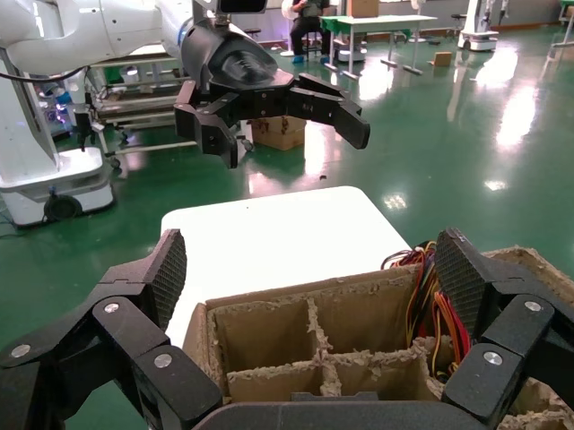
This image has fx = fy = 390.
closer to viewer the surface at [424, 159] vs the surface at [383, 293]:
the surface at [383, 293]
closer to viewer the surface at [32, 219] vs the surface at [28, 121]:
the surface at [28, 121]
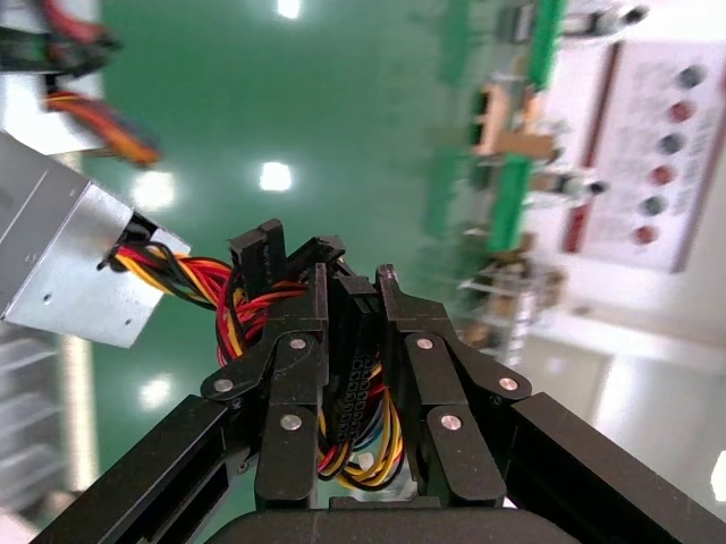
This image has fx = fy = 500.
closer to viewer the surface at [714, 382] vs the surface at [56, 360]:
the surface at [56, 360]
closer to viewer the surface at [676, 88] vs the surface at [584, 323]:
the surface at [676, 88]
